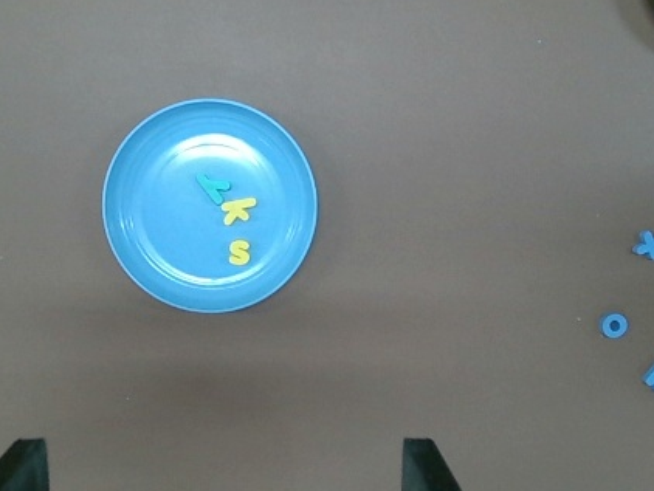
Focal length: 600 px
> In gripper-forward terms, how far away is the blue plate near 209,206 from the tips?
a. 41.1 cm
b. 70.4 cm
a. 41.1 cm
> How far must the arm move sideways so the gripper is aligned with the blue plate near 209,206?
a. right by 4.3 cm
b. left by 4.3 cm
b. left by 4.3 cm
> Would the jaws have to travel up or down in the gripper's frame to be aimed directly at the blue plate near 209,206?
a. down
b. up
b. up
